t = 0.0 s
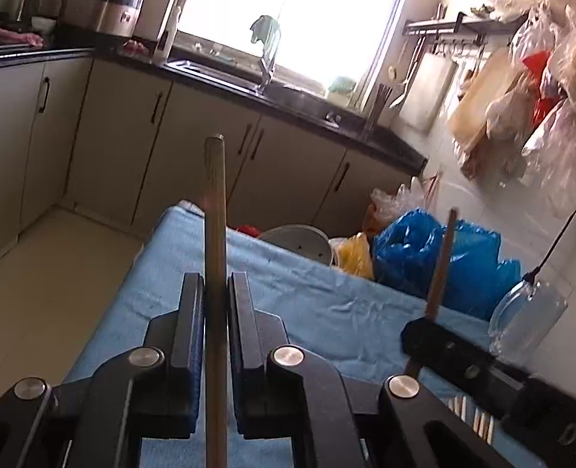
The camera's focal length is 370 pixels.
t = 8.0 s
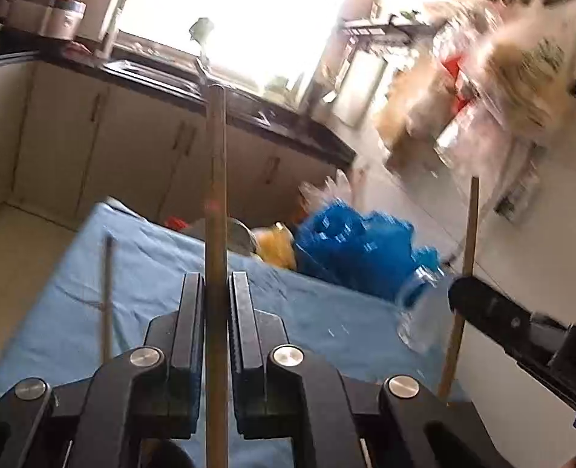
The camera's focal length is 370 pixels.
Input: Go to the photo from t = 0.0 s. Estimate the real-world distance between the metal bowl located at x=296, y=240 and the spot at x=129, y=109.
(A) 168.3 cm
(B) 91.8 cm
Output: B
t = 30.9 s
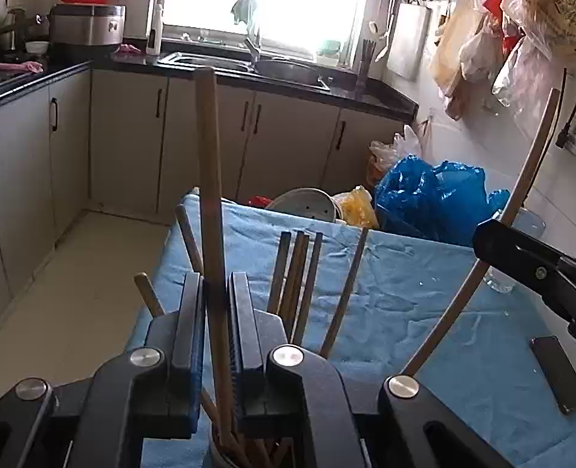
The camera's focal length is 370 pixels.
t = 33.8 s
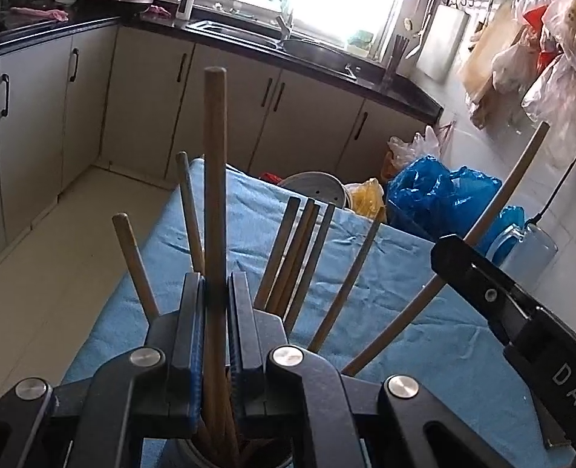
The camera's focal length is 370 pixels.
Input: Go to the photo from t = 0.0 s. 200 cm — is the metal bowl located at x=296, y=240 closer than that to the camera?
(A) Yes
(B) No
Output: A
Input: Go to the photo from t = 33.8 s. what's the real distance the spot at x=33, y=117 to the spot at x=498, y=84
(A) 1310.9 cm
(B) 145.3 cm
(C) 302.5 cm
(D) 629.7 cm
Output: B
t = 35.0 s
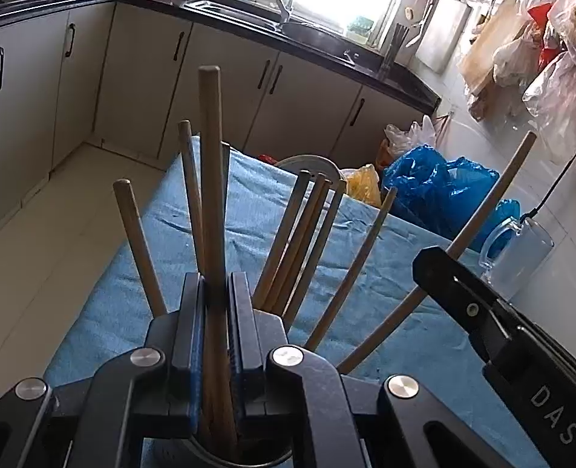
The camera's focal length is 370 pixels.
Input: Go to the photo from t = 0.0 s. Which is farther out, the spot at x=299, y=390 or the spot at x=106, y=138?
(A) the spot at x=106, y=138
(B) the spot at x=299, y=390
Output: A
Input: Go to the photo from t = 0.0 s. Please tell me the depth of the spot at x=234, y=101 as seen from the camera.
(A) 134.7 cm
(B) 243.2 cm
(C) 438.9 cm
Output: A
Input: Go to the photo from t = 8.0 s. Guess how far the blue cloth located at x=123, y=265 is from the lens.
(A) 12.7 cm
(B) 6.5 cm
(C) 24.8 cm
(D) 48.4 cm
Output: D
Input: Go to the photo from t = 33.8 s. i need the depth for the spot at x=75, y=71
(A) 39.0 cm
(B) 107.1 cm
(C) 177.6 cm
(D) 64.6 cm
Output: B
